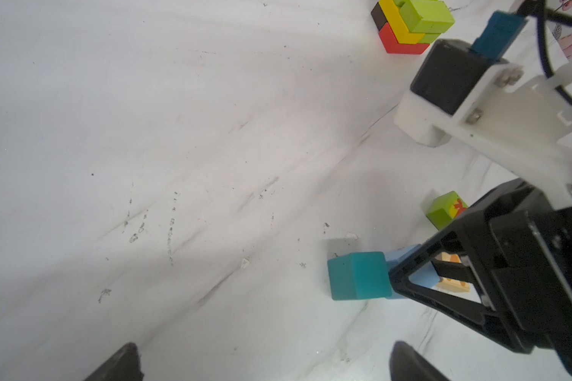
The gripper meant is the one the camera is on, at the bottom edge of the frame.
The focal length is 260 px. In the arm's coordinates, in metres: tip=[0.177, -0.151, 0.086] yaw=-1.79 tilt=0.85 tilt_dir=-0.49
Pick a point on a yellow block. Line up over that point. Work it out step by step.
Yellow block: at (408, 38)
Going straight down, the gripper lands at: (227, 339)
Gap right in the image ≈ 0.193 m
Gap up in the image ≈ 0.293 m
Image right, in the arm's axes = (cos(yaw), sin(yaw)) = (cos(-1.79), sin(-1.79)) = (-0.217, -0.976)
Image up, in the arm's axes = (-sin(yaw), cos(yaw)) = (0.976, -0.217)
Move = gap right · image right + gap up · image up = 0.193 · (-0.217, -0.976) + 0.293 · (0.976, -0.217) = (0.244, -0.252) m
Target = tip + move = (0.177, -0.151) + (0.244, -0.252) = (0.421, -0.403) m
Distance to move = √(0.244² + (-0.252)²) = 0.351 m
Lined up to begin with (within 0.02 m)? 0.351 ≥ 0.02, so no
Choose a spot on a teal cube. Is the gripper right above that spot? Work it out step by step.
Teal cube: at (357, 271)
Going straight down, the gripper lands at: (227, 339)
Gap right in the image ≈ 0.082 m
Gap up in the image ≈ 0.040 m
Image right, in the arm's axes = (cos(yaw), sin(yaw)) = (cos(-1.79), sin(-1.79)) = (-0.217, -0.976)
Image up, in the arm's axes = (-sin(yaw), cos(yaw)) = (0.976, -0.217)
Move = gap right · image right + gap up · image up = 0.082 · (-0.217, -0.976) + 0.040 · (0.976, -0.217) = (0.021, -0.089) m
Target = tip + move = (0.177, -0.151) + (0.021, -0.089) = (0.198, -0.240) m
Distance to move = √(0.021² + (-0.089)²) = 0.091 m
Lined up (within 0.02 m)? 0.091 ≥ 0.02, so no
